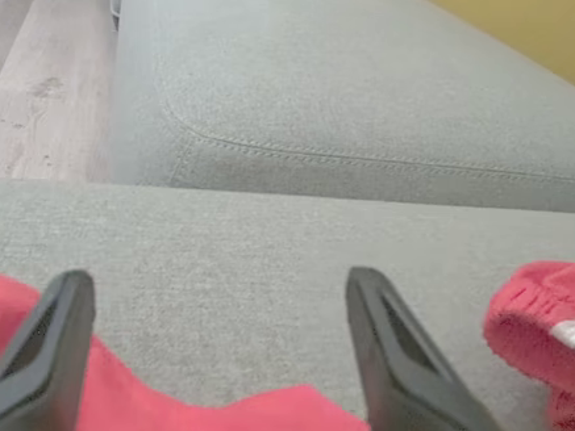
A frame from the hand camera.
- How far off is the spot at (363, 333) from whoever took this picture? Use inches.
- Around 3.8 inches.
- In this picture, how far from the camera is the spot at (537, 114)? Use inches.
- Its depth is about 25.3 inches.
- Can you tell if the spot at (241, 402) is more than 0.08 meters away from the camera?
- Yes.
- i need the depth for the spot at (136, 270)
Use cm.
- Roughly 24.8 centimeters.
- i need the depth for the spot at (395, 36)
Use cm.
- Close to 76.9 centimeters.
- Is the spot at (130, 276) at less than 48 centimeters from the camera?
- Yes.
